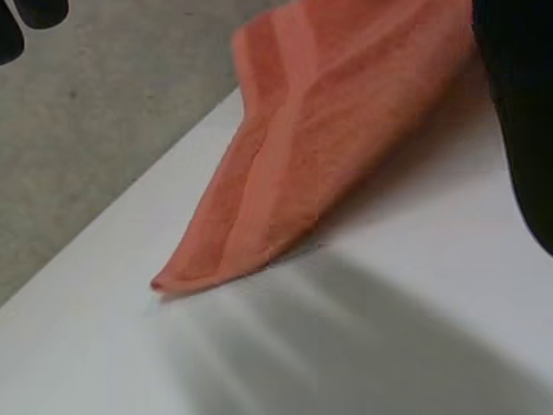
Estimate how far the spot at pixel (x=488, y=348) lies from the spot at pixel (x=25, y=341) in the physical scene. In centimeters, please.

approximately 36.3 cm

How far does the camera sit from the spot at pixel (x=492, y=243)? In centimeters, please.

approximately 22.5 cm

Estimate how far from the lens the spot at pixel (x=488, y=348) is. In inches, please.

approximately 7.6 in

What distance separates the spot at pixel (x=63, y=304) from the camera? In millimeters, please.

approximately 449 mm

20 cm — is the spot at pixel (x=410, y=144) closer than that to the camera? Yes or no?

no

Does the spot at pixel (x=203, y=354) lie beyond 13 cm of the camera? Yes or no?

yes

